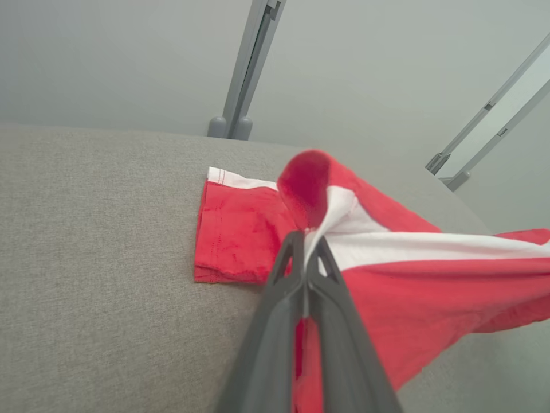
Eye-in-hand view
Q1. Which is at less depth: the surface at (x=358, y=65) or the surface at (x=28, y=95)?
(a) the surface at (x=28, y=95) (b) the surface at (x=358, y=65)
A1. a

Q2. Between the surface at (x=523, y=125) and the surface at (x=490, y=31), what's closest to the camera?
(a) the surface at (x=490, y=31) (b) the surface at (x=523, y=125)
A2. a

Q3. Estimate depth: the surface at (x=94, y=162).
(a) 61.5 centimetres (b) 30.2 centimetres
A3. b

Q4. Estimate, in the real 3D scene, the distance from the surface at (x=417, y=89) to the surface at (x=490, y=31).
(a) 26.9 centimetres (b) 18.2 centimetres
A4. a

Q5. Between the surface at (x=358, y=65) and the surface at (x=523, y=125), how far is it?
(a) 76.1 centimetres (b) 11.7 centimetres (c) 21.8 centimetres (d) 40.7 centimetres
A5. a

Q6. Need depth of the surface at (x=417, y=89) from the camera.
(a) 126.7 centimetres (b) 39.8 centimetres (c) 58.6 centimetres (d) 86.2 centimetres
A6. d

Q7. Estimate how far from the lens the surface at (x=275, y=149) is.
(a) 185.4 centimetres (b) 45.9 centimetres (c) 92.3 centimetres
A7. b

